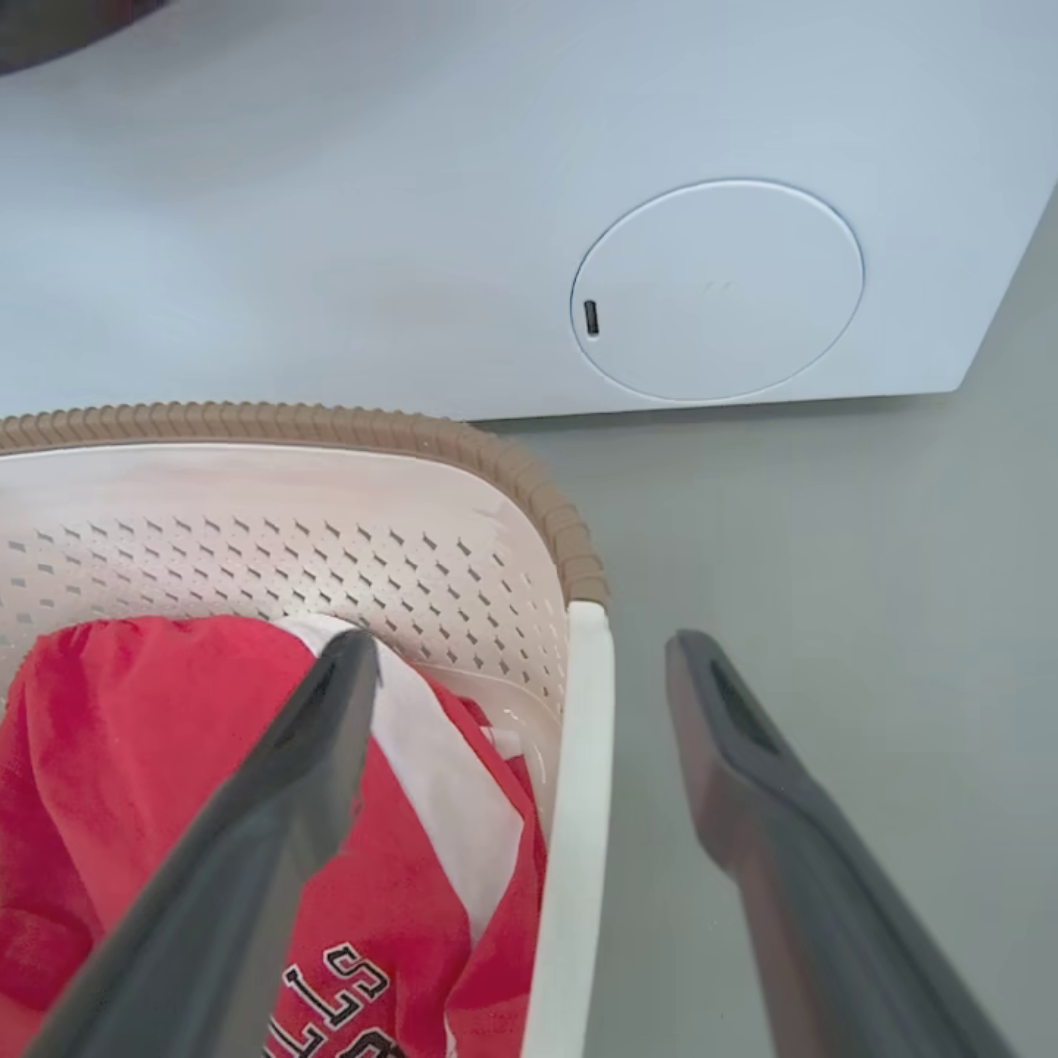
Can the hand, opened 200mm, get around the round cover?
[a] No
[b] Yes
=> b
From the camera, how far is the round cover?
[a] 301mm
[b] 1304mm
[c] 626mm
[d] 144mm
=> a
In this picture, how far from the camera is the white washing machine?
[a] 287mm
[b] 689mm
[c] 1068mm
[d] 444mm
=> a
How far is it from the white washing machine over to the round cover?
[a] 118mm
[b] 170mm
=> b
